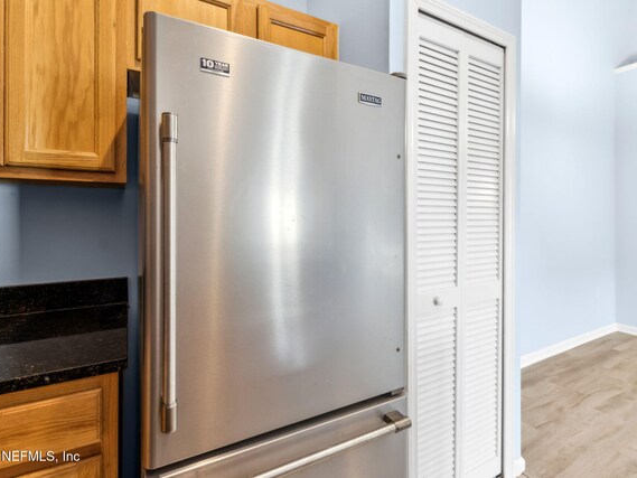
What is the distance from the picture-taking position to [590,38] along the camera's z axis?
4.15 m

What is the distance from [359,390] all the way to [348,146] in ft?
2.40

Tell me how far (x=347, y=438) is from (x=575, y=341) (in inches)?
154

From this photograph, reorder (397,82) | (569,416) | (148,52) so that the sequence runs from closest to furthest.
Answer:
(148,52) < (397,82) < (569,416)

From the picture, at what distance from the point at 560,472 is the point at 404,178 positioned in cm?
187

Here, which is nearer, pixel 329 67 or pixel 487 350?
pixel 329 67

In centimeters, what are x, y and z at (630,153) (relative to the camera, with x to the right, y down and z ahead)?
(349, -95, 439)

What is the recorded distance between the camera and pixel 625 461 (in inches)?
83.7

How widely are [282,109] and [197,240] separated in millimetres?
400

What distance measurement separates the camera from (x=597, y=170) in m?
4.31

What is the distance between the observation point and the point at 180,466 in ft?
2.96

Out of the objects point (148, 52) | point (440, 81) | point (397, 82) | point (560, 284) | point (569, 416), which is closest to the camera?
point (148, 52)

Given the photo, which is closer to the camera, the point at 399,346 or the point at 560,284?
the point at 399,346

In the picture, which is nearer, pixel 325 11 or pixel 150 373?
pixel 150 373

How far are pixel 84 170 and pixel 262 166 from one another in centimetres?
65

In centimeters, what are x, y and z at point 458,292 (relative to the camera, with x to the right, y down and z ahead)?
(61, 23, 169)

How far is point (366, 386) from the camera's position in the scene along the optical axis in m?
1.20

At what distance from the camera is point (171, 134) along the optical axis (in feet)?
2.79

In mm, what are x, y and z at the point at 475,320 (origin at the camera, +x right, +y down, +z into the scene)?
(717, 374, 1792)

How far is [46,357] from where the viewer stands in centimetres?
96

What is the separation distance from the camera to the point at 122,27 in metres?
1.24

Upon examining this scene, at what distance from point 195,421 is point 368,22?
1502 mm

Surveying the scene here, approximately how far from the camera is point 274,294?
3.29 ft
